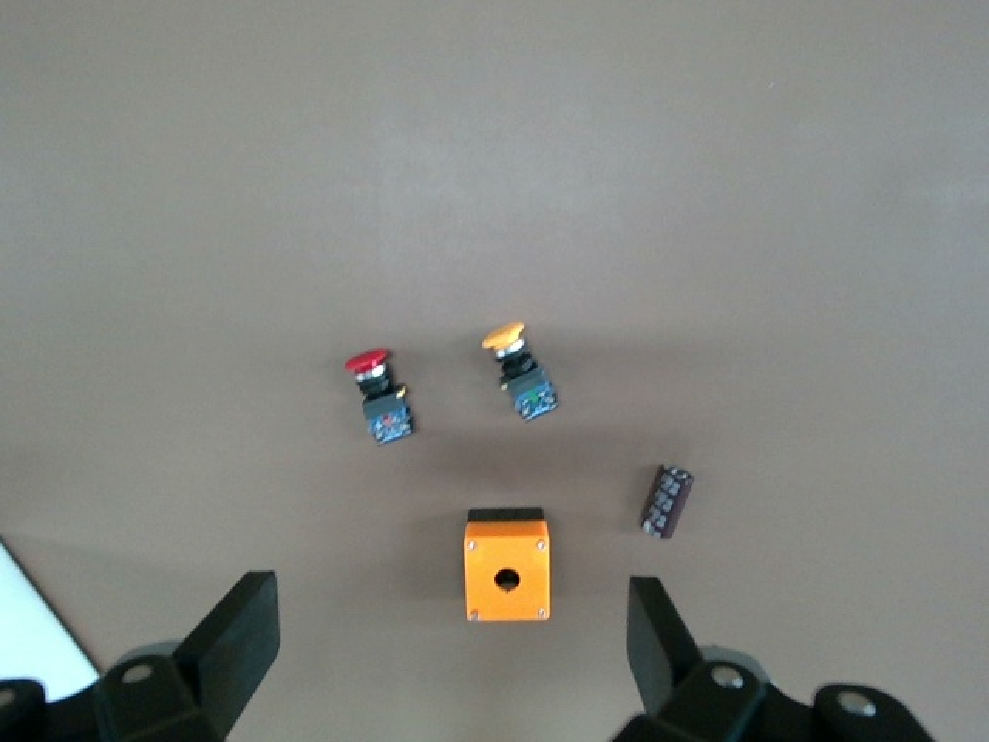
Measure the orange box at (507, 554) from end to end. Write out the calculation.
Actual span ≈ 9.5 cm
Edges: (507, 509), (507, 620)
Span in the image = 620 - 509 = 111 px
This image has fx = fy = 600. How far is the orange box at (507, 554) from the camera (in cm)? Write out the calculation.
Distance from the camera = focal length · actual span / span in the image = 600 · 9.5 / 111 = 51.4 cm
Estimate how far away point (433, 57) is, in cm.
48.8
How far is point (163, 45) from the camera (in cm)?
48.7
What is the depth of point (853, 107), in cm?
49.3
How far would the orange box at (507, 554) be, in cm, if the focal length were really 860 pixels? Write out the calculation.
Distance from the camera = focal length · actual span / span in the image = 860 · 9.5 / 111 = 73.6 cm
